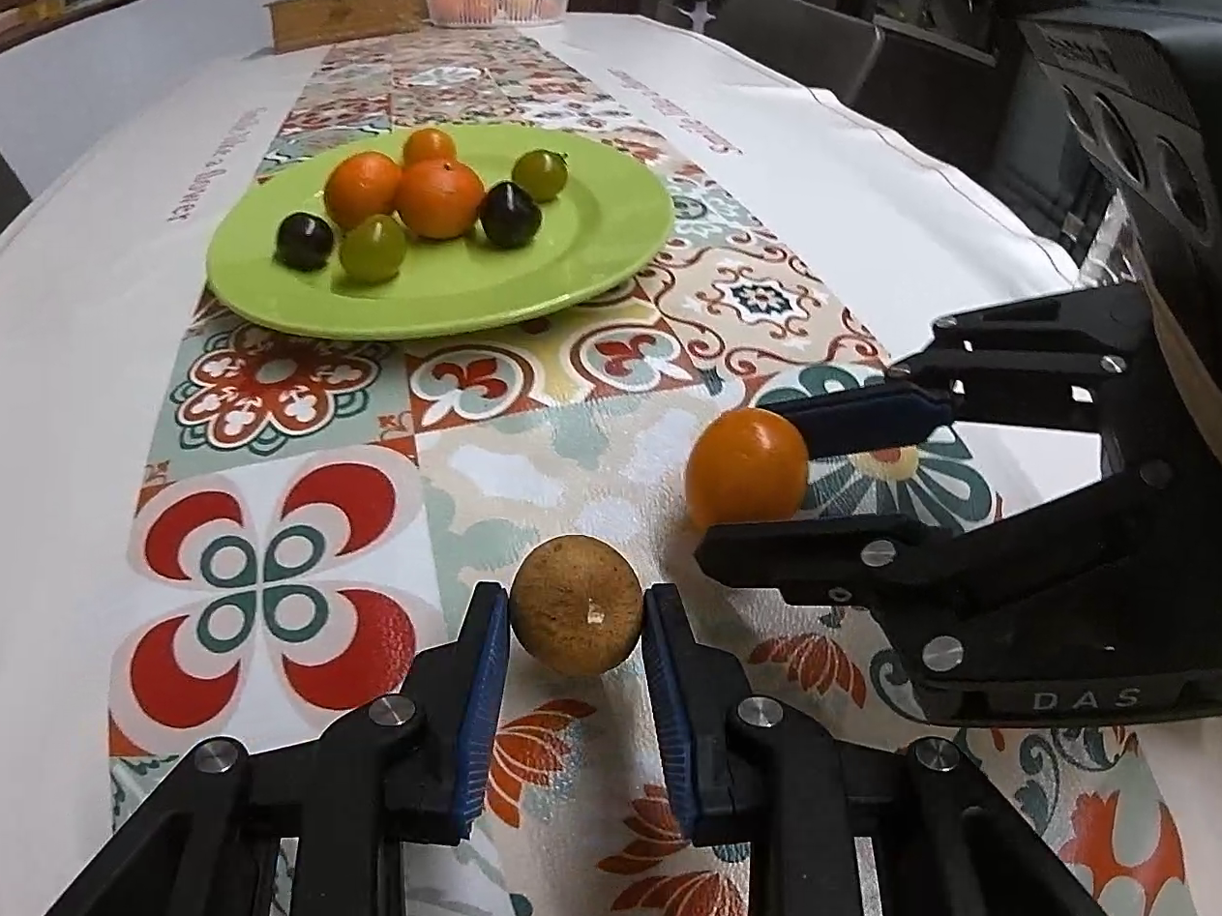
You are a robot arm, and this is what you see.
To slide the green tomato located at (374, 248) until it touches the round brown fruit located at (573, 588), which way, left or right, must the green tomato located at (374, 248) be pushed as seen in the image?
right
If this photo were mirrored side-to-side, on which side of centre would the green tomato located at (374, 248) be: left or right?
right
Does the wicker box located at (304, 20) fall inside the left half of the frame?
yes
